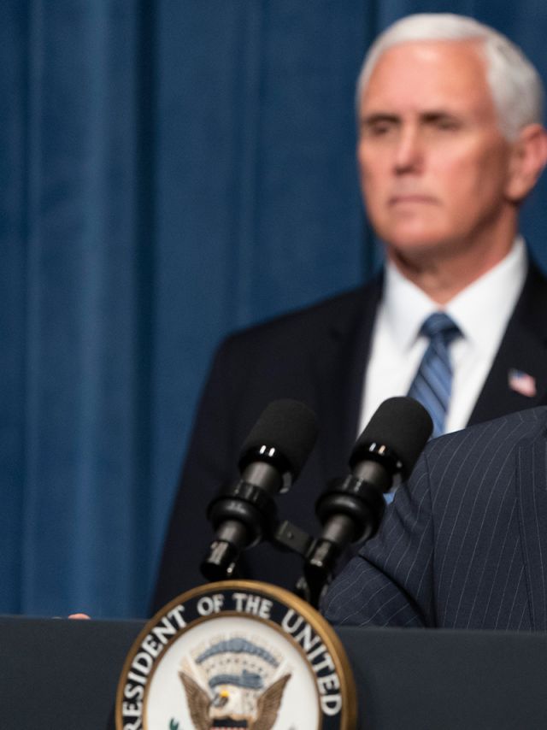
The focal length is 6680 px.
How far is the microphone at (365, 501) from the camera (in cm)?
488.3
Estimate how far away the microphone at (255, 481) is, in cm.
488.0
